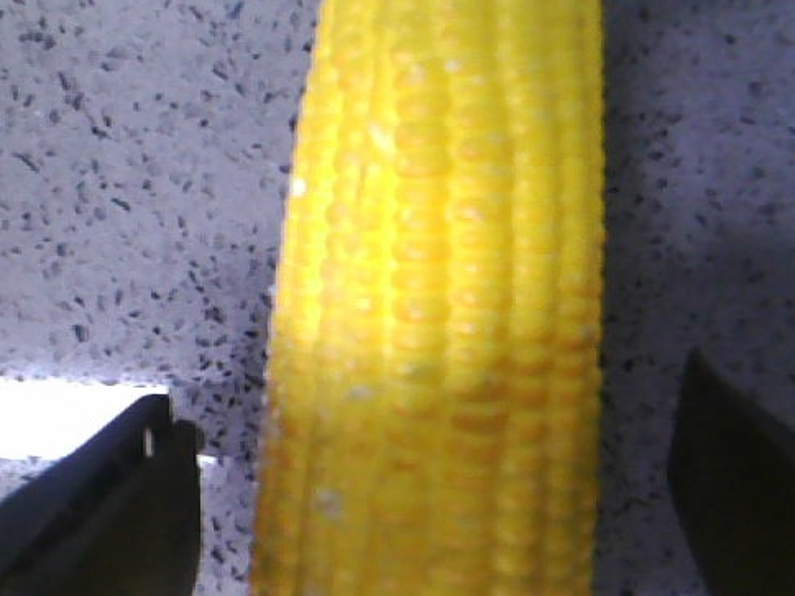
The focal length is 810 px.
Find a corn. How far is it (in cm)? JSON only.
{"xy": [427, 495], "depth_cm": 10.4}
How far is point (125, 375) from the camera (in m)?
0.151
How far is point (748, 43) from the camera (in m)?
0.152
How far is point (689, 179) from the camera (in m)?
0.152
